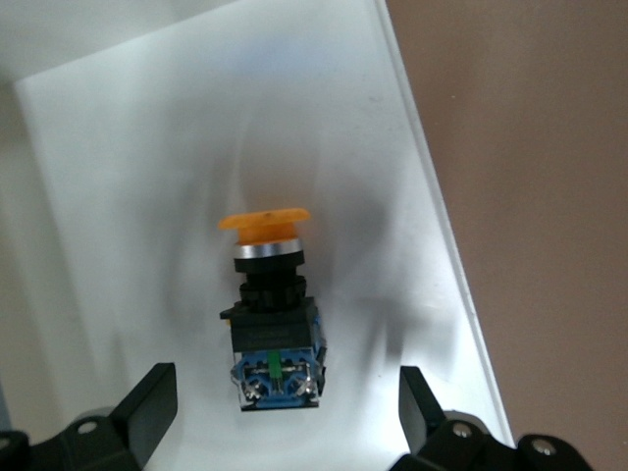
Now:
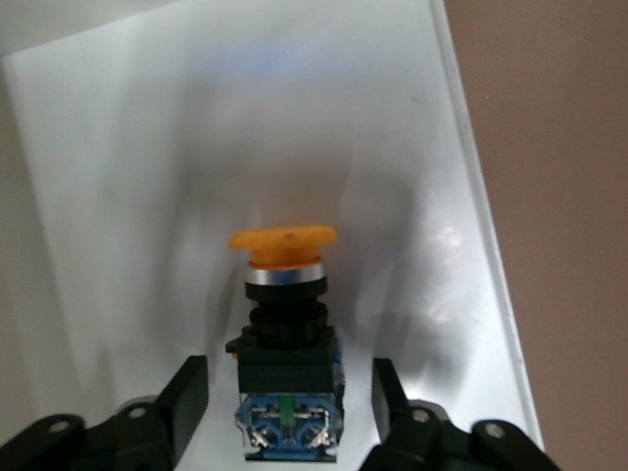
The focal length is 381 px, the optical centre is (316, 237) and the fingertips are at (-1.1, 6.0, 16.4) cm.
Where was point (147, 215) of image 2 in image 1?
[151, 211]
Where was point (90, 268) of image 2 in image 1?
[102, 262]
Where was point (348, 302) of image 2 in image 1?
[326, 278]
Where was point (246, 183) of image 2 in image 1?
[232, 177]
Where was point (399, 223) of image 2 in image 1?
[365, 206]
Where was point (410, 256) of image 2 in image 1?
[376, 233]
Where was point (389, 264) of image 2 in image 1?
[358, 243]
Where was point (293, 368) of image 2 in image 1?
[277, 328]
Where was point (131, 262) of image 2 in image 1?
[138, 253]
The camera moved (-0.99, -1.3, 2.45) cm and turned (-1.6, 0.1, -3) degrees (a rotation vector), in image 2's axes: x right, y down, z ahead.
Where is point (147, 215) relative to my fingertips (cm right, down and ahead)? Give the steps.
In image 1: (151, 211)
Lens distortion: small
Corrected for the turn = (151, 211) rotated by (1.6, -0.1, 3) degrees = (152, 192)
Disparity in y = 192 - 215 = -23 px
Pixels from centre = 192 - 237 = -45 px
Depth = (focal length * move down - pixels from centre * move ahead) / disparity = (381 * (-1.3) - (-45) * 2.45) / (-23) = (-495.3 - (-110.25)) / (-23) = -385.05 / (-23) = 16.7 cm
Right of the camera = (x - centre x) * depth / focal length = (147 - 316) * 16.7 / 381 = -7.4 cm
Down from the camera = (y - centre y) * depth / focal length = (215 - 237) * 16.7 / 381 = -1.0 cm
Offset = (right, down, depth) - fingertips = (-7.4, -1.0, 16.7) - (-1.1, 6.0, 16.4) = (-6.3, -7.0, 0.3) cm
If I closed now, would that point be between the fingertips? no
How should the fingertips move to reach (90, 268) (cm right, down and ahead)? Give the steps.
In image 1: (102, 262)
Lens distortion: small
Corrected for the turn = (102, 262) rotated by (1.6, -0.1, 3) degrees = (101, 240)
Disparity in y = 240 - 268 = -28 px
Pixels from centre = 240 - 237 = 3 px
Depth = (focal length * move down - pixels from centre * move ahead) / disparity = (381 * (-1.3) - 3 * 2.45) / (-28) = (-495.3 - 7.35) / (-28) = -502.65 / (-28) = 18.0 cm
Right of the camera = (x - centre x) * depth / focal length = (90 - 316) * 18.0 / 381 = -10.7 cm
Down from the camera = (y - centre y) * depth / focal length = (268 - 237) * 18.0 / 381 = 1.5 cm
Offset = (right, down, depth) - fingertips = (-10.7, 1.5, 18.0) - (-1.1, 6.0, 16.4) = (-9.6, -4.5, 1.6) cm
If I closed now, would that point be between the fingertips? no
